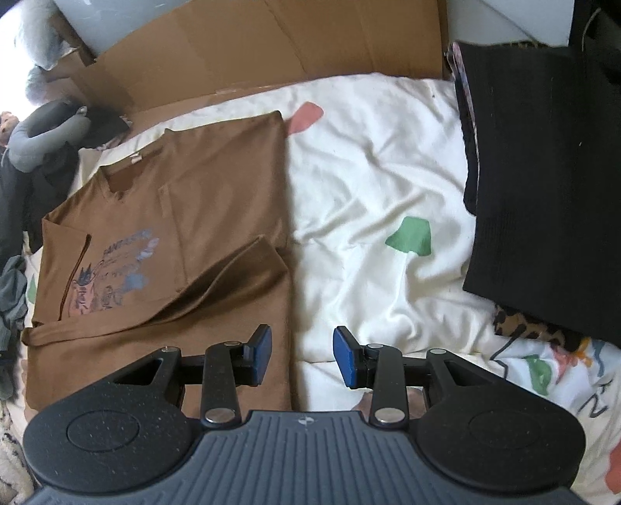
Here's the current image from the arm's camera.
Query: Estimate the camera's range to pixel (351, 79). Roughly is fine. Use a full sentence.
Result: Seen from the camera, pixel (351, 79) lies at a depth of 35 centimetres.
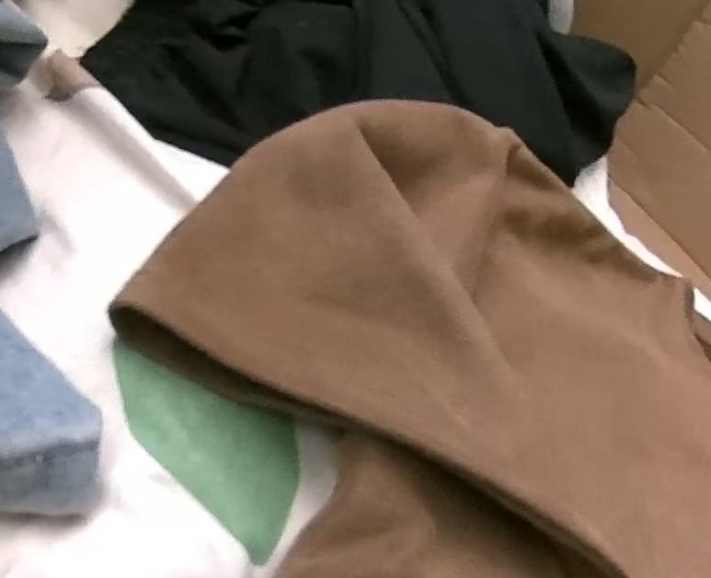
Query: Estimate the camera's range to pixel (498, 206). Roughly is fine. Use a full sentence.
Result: Seen from the camera, pixel (498, 206) lies at a depth of 28 centimetres.
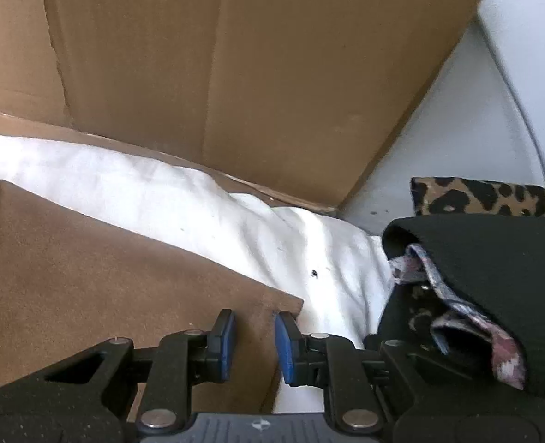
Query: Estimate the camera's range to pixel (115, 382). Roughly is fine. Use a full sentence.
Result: Seen from the camera, pixel (115, 382) lies at a depth of 7 centimetres.
